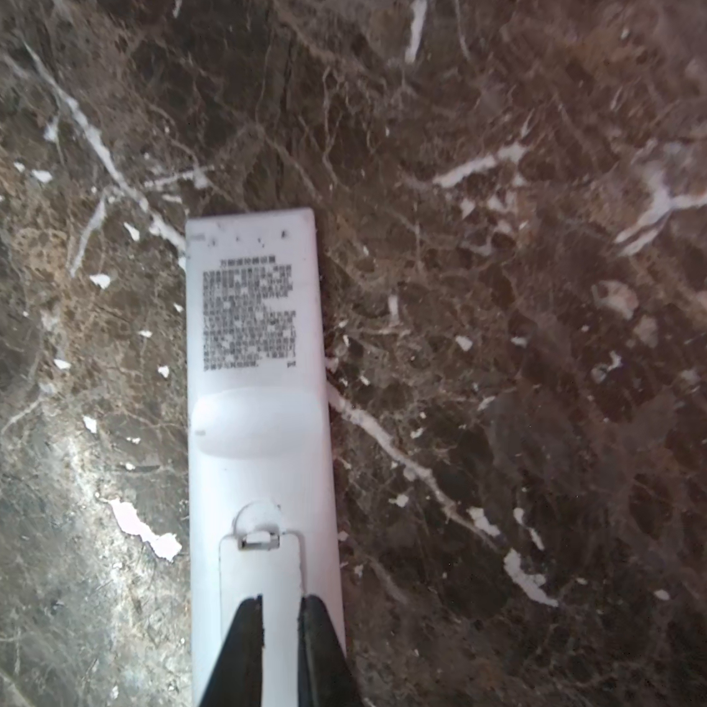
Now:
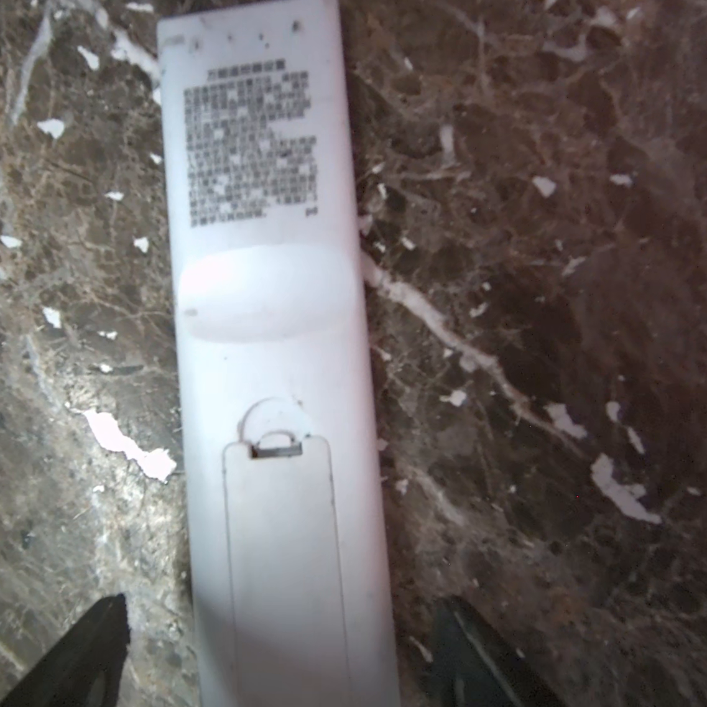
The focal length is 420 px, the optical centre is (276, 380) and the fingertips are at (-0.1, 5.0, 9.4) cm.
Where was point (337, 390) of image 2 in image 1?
[307, 497]
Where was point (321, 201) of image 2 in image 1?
[298, 357]
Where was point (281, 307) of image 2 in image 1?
[268, 433]
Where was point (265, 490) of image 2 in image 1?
[250, 575]
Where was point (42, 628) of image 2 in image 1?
[62, 685]
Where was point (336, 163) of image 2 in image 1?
[310, 329]
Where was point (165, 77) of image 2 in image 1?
[189, 259]
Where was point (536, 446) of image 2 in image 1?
[462, 541]
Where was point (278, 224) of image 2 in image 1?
[267, 371]
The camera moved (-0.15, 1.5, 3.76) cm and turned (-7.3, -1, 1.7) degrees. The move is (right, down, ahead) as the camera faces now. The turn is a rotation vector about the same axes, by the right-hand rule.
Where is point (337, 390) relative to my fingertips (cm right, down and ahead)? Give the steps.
In image 1: (307, 497)
Lens distortion: small, but non-square pixels can throw off triangulation
Estimated depth ≈ 9.9 cm
Right of the camera = (x − centre x) × depth ÷ focal length = (337 − 276) × 9.9 ÷ 420 = 1.4 cm
Down from the camera = (y − centre y) × depth ÷ focal length = (390 − 380) × 9.9 ÷ 420 = 0.2 cm
From the fingertips = (right, down, depth) − fingertips = (1.4, 0.2, 9.9) − (-0.1, 5.0, 9.4) = (1.5, -4.8, 0.5) cm
If I closed now, would that point be between the fingertips? no
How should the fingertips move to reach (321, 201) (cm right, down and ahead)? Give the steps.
In image 1: (298, 357)
Lens distortion: small, but non-square pixels can throw off triangulation
Estimated depth ≈ 10.1 cm
Right of the camera ≈ 1.1 cm
Down from the camera ≈ -4.0 cm
From the fingertips = (right, down, depth) − fingertips = (1.1, -4.0, 10.1) − (-0.1, 5.0, 9.4) = (1.2, -9.0, 0.7) cm
If I closed now, would that point be between the fingertips? no
